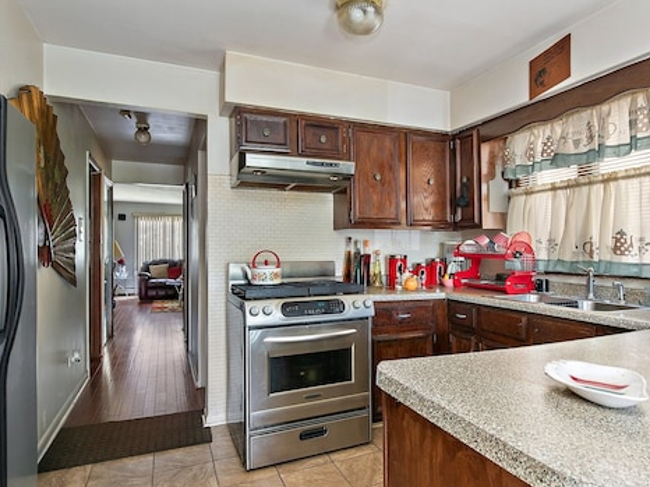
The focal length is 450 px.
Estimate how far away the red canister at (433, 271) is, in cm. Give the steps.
Edge pixels: (435, 258), (435, 288)
True size ≈ 24.1 cm
Size in pixels = 288 - 258 = 30 px
Distance from the camera = focal length * true size / size in pixels = 450 * 24.1 / 30 = 361.5 cm
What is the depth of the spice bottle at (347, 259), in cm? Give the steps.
Edge pixels: (349, 236), (346, 282)
True size ≈ 35.6 cm
Size in pixels = sqrt((349 - 346)^2 + (282 - 236)^2) = 46 px
Distance from the camera = focal length * true size / size in pixels = 450 * 35.6 / 46 = 348.3 cm
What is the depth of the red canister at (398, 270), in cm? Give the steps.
Edge pixels: (395, 254), (395, 289)
True size ≈ 26.9 cm
Size in pixels = 289 - 254 = 35 px
Distance from the camera = focal length * true size / size in pixels = 450 * 26.9 / 35 = 345.9 cm
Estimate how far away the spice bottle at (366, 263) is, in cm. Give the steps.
Edge pixels: (366, 239), (365, 286)
True size ≈ 36.1 cm
Size in pixels = sqrt((366 - 365)^2 + (286 - 239)^2) = 47 px
Distance from the camera = focal length * true size / size in pixels = 450 * 36.1 / 47 = 345.6 cm
